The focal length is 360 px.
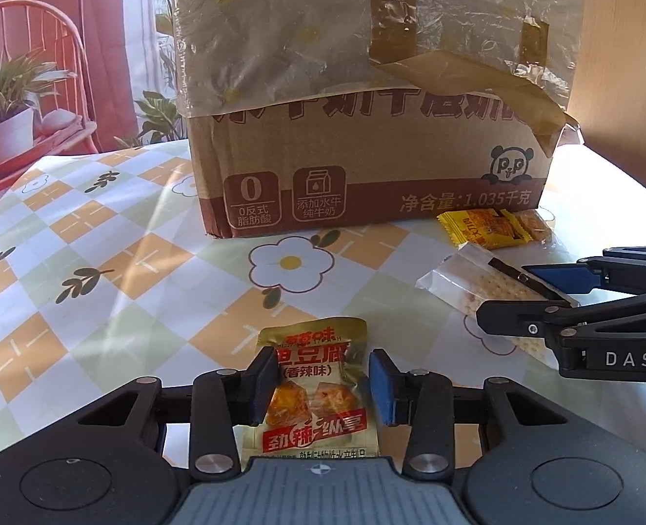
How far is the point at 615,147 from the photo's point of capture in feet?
1.594

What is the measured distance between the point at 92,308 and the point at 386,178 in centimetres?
21.5

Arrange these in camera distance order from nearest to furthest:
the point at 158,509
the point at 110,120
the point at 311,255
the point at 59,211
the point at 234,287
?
the point at 158,509 → the point at 234,287 → the point at 311,255 → the point at 59,211 → the point at 110,120

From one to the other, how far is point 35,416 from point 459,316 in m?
0.250

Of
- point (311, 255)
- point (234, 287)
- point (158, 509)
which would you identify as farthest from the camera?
point (311, 255)

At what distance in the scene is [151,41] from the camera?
0.684 m

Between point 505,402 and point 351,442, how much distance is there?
6.8cm

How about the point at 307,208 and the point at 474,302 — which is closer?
the point at 474,302

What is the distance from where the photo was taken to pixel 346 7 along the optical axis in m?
0.163

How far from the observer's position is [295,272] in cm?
23.1

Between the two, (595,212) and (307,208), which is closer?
(307,208)

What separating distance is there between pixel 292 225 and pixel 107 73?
71.4cm

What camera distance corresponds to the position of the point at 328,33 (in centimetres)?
17.2

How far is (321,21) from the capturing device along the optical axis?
167 millimetres

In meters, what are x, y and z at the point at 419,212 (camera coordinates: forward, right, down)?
(0.267, 0.073, -0.038)

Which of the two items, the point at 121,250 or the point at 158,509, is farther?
the point at 121,250

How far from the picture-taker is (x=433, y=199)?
0.263 m

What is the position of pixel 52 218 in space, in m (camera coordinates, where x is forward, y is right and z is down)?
(0.283, -0.263, -0.045)

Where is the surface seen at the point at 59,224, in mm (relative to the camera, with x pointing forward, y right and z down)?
(273, -245, -37)

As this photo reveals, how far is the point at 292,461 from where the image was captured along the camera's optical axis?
0.060m

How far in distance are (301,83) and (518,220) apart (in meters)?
0.202

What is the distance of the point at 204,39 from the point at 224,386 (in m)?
0.171

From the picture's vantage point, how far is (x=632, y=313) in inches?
4.35
